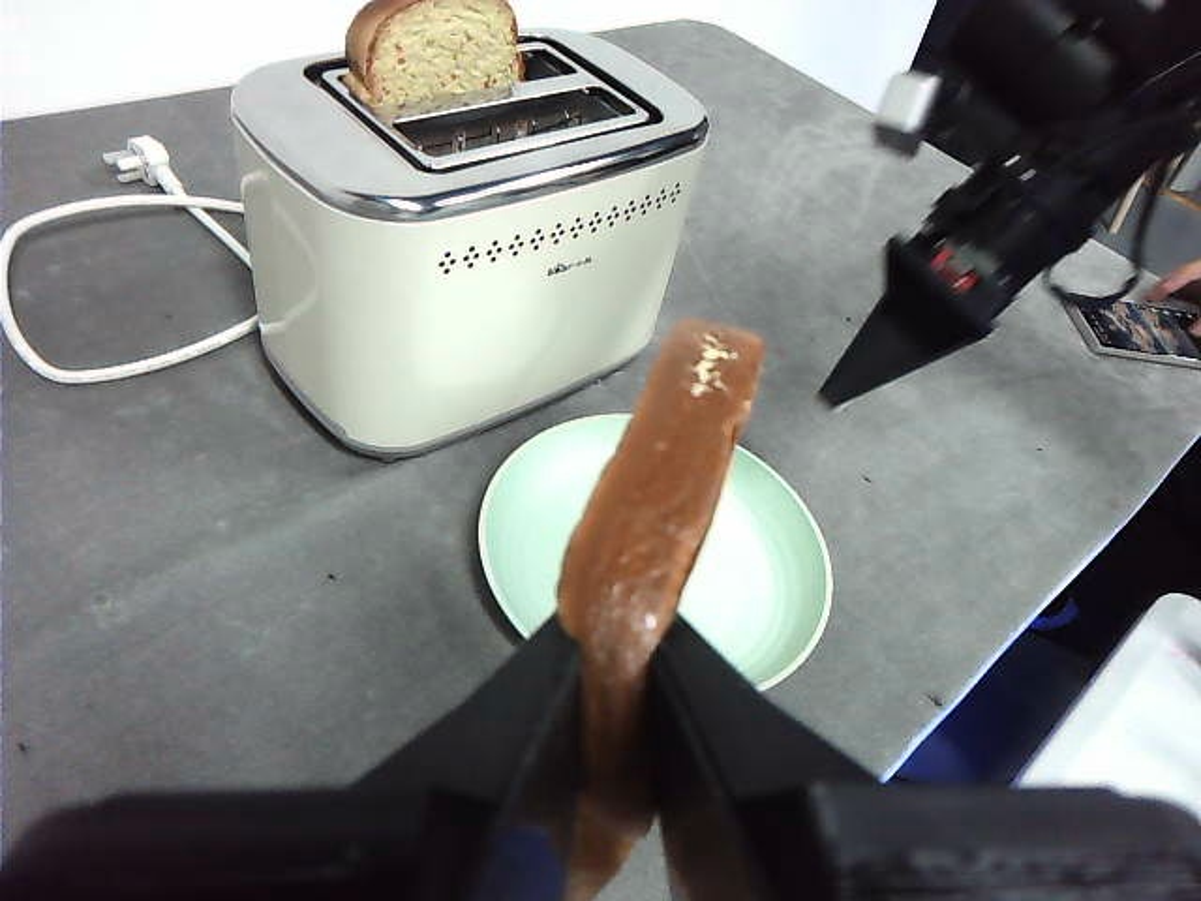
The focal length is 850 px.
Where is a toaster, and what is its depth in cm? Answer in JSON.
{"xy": [464, 258], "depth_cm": 41.1}
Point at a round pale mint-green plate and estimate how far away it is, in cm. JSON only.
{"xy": [760, 586], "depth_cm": 48.2}
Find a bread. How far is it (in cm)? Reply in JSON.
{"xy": [415, 51], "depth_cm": 44.1}
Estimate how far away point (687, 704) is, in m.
0.095
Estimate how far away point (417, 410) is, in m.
0.475
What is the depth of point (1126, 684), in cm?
50.5
